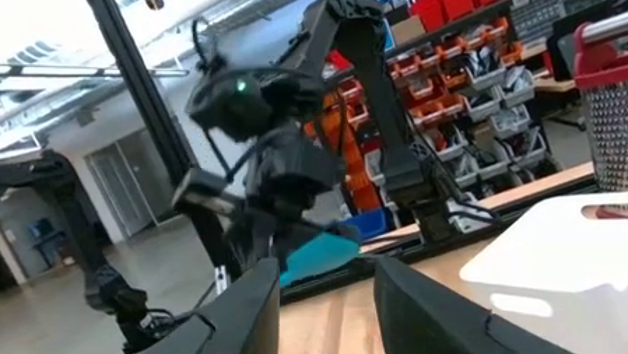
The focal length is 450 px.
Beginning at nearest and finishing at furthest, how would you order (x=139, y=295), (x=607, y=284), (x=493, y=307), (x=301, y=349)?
(x=607, y=284), (x=493, y=307), (x=301, y=349), (x=139, y=295)

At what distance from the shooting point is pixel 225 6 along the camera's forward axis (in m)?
4.652

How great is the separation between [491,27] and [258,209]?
2.065 m

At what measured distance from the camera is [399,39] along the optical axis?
2.187 m

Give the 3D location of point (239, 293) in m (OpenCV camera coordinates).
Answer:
(-0.014, 0.021, 0.082)

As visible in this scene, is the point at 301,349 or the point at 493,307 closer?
the point at 493,307

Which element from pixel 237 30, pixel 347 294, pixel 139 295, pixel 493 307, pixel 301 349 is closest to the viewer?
pixel 493 307

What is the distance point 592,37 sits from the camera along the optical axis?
564 mm

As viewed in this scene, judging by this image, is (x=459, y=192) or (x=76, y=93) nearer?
(x=459, y=192)

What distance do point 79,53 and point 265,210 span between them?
505.5 centimetres

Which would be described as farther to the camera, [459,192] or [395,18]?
[395,18]

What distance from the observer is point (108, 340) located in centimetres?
334.1

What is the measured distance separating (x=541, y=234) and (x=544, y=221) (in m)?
0.024

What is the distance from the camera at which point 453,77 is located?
222.3 cm

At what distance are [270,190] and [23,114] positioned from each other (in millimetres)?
5699

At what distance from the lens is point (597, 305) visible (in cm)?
37.7

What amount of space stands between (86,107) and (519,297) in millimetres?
5525

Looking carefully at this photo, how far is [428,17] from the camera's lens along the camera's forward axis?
7.125ft

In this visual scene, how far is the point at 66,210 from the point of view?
78.0cm

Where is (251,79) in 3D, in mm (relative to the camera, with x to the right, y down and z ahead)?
(-61, -93, 434)

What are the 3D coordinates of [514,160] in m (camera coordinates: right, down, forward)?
(0.958, -0.078, 2.246)

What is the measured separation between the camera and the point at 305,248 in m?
0.419

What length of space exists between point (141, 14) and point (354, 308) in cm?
424.3
